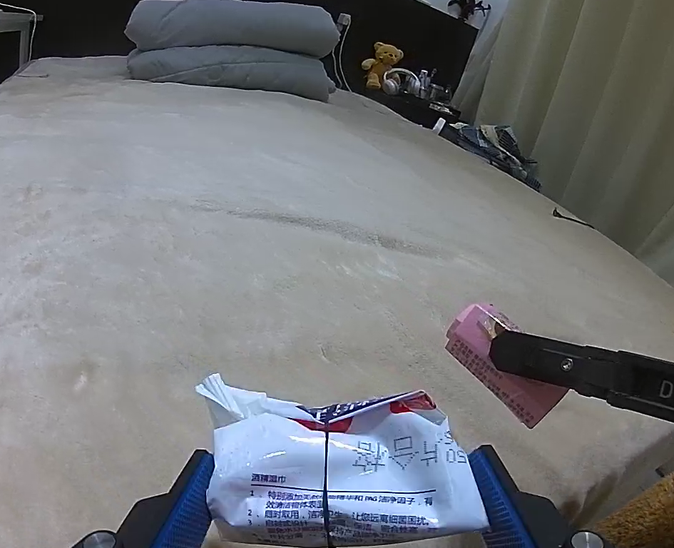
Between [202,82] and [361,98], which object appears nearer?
[202,82]

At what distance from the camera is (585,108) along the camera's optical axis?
4.877 feet

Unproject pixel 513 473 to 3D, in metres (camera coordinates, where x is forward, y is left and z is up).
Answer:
(0.248, -0.116, -0.126)

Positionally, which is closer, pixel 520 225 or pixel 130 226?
pixel 130 226

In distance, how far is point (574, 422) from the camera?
0.307 m

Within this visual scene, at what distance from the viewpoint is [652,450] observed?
35.0 cm

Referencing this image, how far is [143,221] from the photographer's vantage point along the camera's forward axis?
359 millimetres

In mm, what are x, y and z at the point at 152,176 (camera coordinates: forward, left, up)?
(448, 199, 112)

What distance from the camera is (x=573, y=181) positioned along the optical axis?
1.546 metres

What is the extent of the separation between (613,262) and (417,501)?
0.887m

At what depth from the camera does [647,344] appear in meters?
0.483

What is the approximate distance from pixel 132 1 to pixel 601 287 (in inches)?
76.08

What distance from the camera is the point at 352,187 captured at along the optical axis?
576mm

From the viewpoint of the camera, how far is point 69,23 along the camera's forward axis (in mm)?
1376

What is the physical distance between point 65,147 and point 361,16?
6.115 feet

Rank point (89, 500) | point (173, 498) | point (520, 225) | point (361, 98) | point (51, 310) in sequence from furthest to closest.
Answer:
point (361, 98), point (520, 225), point (51, 310), point (89, 500), point (173, 498)

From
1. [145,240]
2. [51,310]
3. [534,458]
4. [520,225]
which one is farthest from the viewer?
[520,225]

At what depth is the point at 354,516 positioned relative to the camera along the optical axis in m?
0.094

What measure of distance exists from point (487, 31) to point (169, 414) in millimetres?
2550

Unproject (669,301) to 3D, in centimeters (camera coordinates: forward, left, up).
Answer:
(71.2, -67.3, -2.5)

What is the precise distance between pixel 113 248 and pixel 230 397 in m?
0.248

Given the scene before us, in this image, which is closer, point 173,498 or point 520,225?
point 173,498

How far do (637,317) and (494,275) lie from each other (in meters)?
0.305
